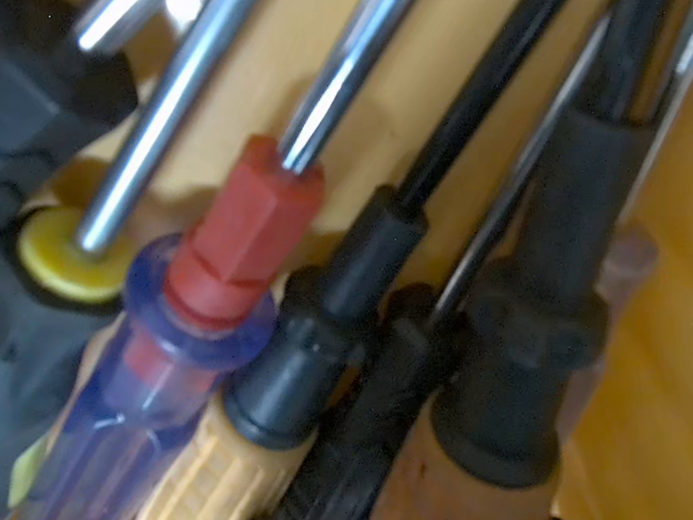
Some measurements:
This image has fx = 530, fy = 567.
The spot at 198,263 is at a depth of 3in.
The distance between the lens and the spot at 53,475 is 4in.
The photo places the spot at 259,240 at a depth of 3in.
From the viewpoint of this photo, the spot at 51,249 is 3in away.
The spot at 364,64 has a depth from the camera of 3in.
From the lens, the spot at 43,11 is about 3in away.
